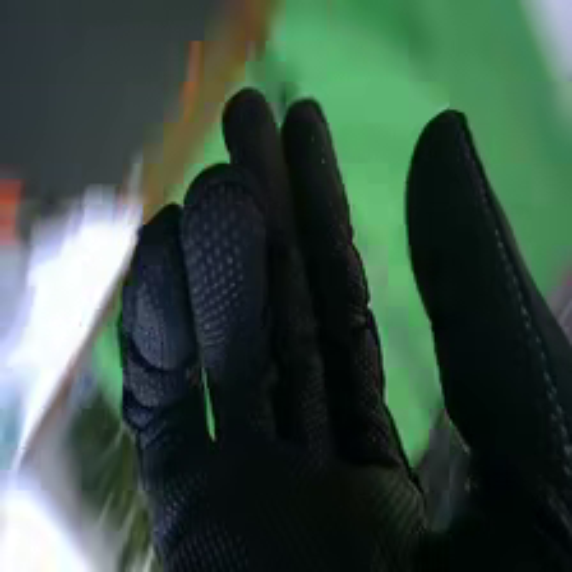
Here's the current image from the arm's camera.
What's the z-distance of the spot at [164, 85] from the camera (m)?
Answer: About 0.276m from the camera.
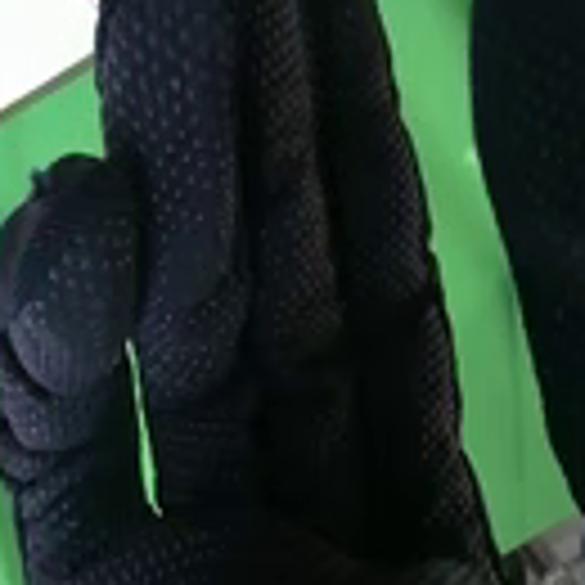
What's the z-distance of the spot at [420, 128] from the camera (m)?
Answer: About 1.341m from the camera.
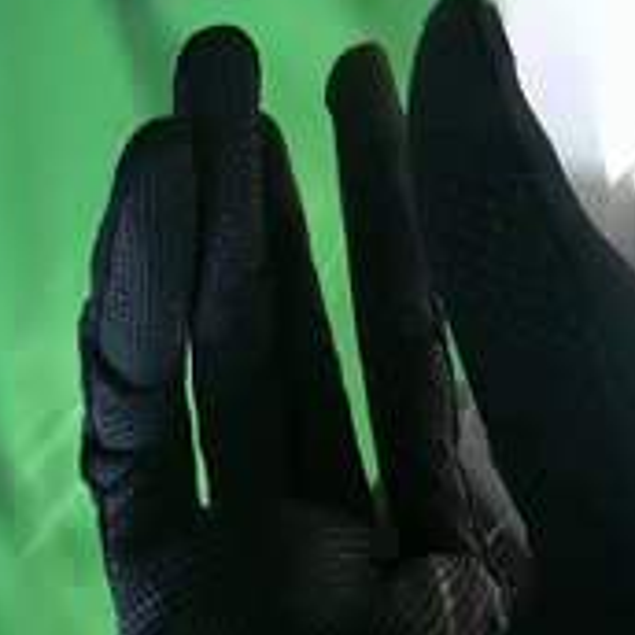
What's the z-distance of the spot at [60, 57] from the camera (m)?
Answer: About 0.979m from the camera.
